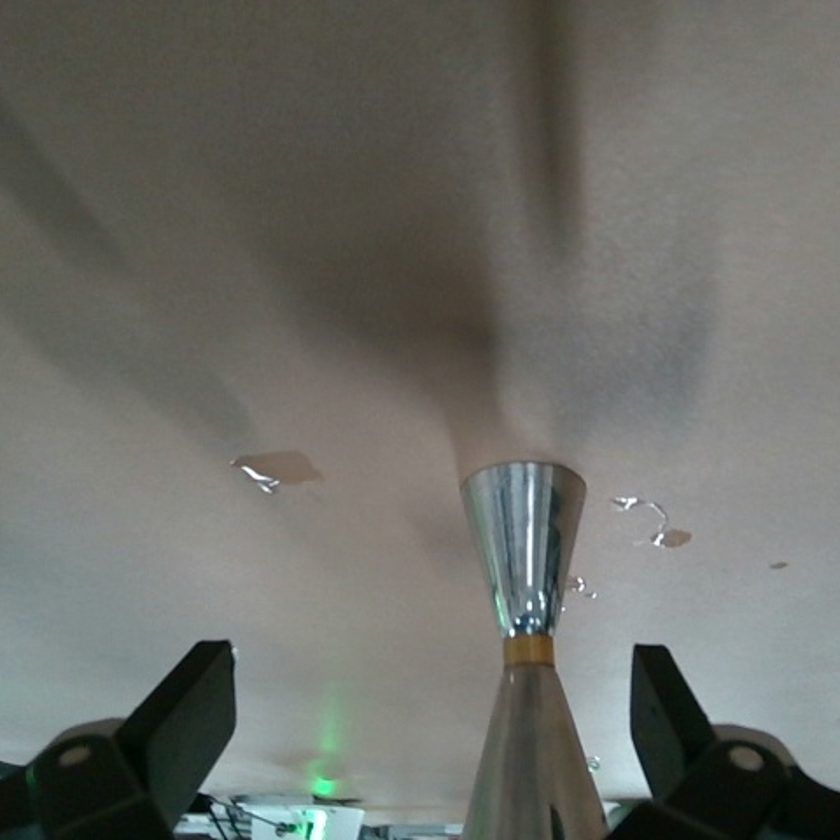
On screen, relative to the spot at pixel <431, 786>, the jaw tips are higher.
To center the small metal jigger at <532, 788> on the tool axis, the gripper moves 1.0 inches to the right and 1.0 inches down.
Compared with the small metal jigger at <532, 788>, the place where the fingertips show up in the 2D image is higher.
